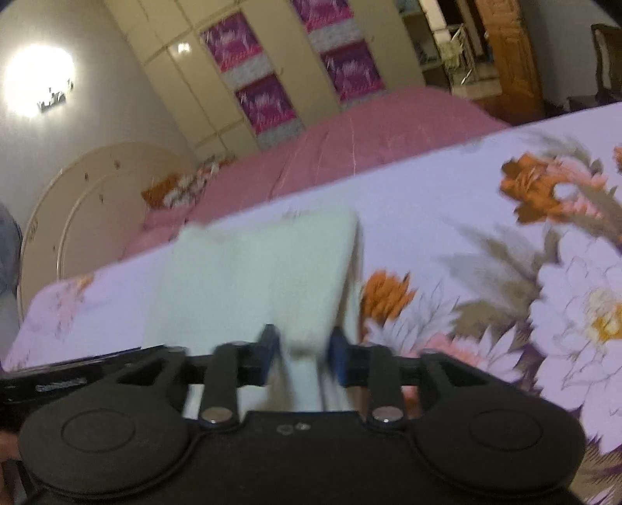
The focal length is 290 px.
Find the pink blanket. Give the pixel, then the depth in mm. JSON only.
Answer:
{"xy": [350, 144], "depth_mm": 1187}

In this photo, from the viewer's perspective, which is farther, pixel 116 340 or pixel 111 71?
pixel 111 71

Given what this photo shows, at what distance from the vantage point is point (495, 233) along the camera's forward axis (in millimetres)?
191

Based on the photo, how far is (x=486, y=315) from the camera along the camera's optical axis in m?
0.154

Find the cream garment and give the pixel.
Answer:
[253,272]

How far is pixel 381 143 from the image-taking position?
105.7cm

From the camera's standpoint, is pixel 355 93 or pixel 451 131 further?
pixel 355 93

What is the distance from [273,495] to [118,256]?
172.0 cm

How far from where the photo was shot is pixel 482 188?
233 millimetres

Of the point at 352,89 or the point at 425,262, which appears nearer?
the point at 425,262

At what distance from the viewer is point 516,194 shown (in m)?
0.206

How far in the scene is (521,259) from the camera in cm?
16.4

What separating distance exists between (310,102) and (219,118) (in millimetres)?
802

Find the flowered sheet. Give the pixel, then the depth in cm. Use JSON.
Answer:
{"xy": [467, 218], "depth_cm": 21.7}

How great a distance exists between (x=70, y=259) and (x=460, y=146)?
1.584 m

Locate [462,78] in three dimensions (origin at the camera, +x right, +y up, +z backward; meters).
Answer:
(2.156, 2.557, -2.895)

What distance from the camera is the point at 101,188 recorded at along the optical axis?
53.18 inches

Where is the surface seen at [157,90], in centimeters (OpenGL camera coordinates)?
(-131.9, 155.8, -198.4)

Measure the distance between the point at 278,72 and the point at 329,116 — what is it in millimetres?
571

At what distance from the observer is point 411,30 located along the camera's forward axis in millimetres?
1815
